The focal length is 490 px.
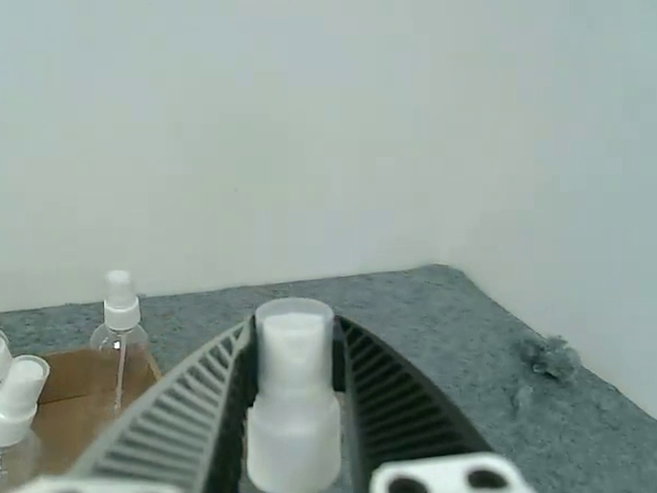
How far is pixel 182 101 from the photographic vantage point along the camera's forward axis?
0.48 meters

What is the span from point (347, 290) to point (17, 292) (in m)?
0.38

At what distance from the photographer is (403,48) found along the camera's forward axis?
583mm

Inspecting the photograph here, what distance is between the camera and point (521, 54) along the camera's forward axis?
0.69m

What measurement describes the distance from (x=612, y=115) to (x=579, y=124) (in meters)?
0.04

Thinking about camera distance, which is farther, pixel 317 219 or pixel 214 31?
pixel 317 219

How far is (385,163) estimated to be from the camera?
2.167 feet

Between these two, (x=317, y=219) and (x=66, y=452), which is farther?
(x=317, y=219)

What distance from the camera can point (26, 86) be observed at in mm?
412

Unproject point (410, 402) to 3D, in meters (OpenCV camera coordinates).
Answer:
(0.015, 0.029, 0.093)

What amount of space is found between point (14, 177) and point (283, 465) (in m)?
0.43

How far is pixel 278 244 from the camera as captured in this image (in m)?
0.64

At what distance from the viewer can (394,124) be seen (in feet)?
2.08

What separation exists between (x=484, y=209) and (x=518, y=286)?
0.442 feet

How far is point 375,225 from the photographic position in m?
0.71

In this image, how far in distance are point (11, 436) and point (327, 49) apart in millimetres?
448

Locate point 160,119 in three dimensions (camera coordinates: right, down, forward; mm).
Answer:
(-164, -124, 483)

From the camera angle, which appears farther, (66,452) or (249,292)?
(249,292)

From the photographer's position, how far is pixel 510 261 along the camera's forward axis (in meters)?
0.78

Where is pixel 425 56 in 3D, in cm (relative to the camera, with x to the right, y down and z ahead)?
(11.7, -23.0, 60.3)

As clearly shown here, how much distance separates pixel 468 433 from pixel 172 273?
0.54 m
